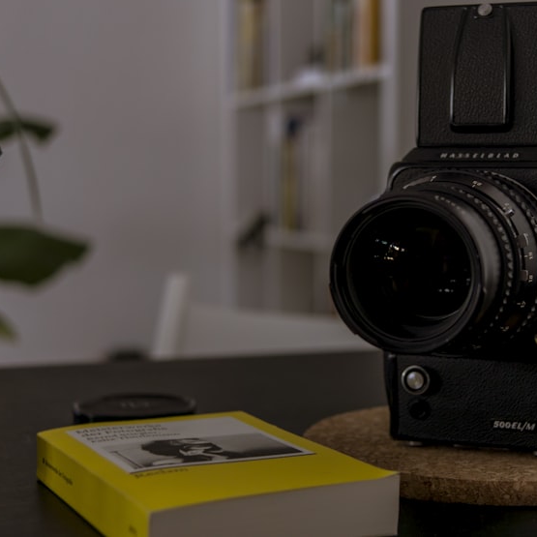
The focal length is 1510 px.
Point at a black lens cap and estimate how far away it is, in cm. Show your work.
Pixel: (132, 407)
Opposite edges: (74, 410), (194, 403)
Span in pixels = sqrt((194 - 74)**2 + (410 - 403)**2) = 120 px
Real span ~ 6.5 cm
Depth = focal length * real span / span in pixels = 1510 * 6.5 / 120 = 81.8 cm
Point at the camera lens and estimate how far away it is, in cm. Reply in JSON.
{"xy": [444, 264], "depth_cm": 70.0}
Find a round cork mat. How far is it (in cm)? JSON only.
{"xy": [520, 473], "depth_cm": 68.8}
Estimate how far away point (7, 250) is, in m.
0.493
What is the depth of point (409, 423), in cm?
74.9
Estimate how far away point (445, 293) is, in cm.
70.1
